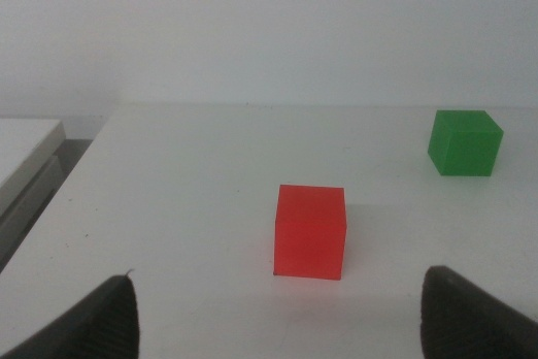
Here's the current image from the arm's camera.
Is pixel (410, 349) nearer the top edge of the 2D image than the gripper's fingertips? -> no
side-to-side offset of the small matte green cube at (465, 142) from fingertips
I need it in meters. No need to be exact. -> 0.19 metres to the right
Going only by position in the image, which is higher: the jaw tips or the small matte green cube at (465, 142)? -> the small matte green cube at (465, 142)
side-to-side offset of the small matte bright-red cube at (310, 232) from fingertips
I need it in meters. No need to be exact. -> 0.03 metres to the right
